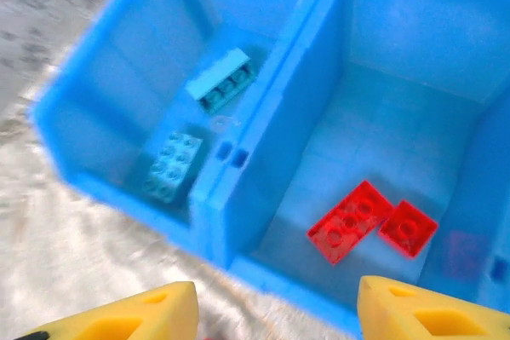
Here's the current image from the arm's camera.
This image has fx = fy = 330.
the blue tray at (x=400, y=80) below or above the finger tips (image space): above
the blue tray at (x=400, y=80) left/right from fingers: 11.9 cm to the right
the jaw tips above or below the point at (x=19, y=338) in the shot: above
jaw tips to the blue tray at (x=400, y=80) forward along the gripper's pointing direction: 24.6 cm
